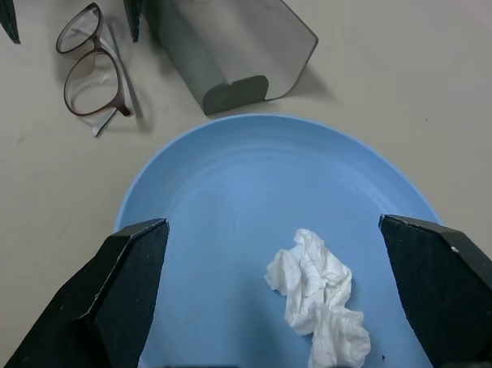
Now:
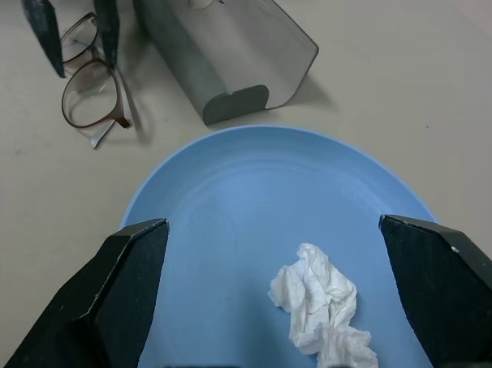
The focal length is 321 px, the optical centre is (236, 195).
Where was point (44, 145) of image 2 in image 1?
[46, 133]
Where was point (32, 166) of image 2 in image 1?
[34, 153]
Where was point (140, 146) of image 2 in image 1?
[141, 134]
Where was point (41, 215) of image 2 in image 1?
[43, 200]
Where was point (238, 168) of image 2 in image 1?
[237, 156]
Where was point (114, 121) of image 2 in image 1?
[116, 110]
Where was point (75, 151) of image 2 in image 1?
[77, 139]
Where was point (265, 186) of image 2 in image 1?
[263, 174]
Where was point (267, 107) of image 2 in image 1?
[266, 98]
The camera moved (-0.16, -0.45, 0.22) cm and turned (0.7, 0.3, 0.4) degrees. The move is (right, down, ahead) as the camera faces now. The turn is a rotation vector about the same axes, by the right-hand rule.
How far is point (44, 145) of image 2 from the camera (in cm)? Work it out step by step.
In image 1: (46, 133)
Lens distortion: small
With the camera's turn undone = (46, 133) rotated by (-0.7, -0.3, -0.4) degrees = (44, 138)
Parallax in y = 138 − 145 = -7 px, too small to triangulate
Depth ≈ 17.3 cm
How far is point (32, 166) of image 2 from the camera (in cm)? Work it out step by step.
In image 1: (34, 153)
Lens distortion: small
With the camera's turn undone = (34, 153) rotated by (-0.7, -0.3, -0.4) degrees = (32, 158)
Parallax in y = 158 − 166 = -8 px, too small to triangulate
Depth ≈ 16.5 cm
